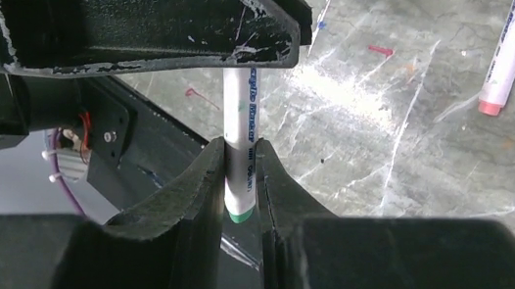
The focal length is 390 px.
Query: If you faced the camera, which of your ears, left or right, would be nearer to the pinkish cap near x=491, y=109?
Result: Left.
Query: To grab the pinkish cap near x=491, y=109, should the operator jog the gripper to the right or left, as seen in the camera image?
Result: Right.
